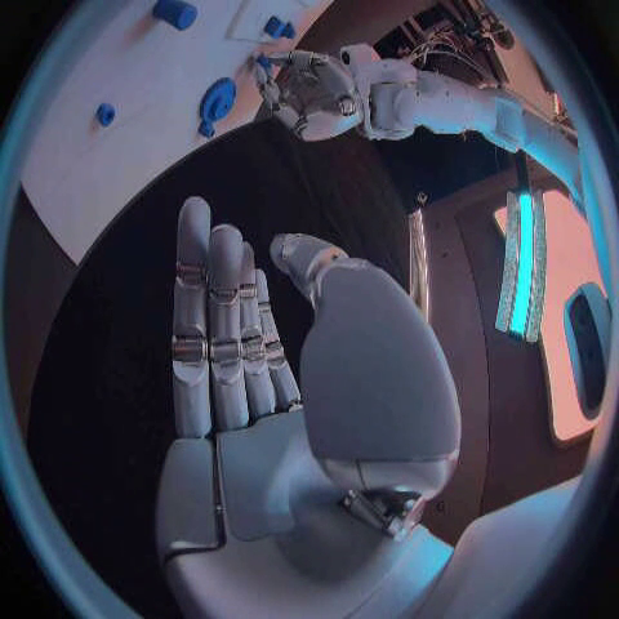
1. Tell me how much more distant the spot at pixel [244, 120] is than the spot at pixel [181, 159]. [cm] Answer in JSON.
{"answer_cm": 7.3}
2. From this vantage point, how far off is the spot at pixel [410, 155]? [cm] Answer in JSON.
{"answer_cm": 188.0}
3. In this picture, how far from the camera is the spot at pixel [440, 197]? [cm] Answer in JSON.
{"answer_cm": 205.2}
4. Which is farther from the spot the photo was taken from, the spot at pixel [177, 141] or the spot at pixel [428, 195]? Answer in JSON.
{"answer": "spot at pixel [428, 195]"}
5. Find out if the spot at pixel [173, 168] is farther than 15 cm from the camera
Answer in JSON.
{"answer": true}
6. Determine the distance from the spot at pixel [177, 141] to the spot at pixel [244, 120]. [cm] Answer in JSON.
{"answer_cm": 17.5}
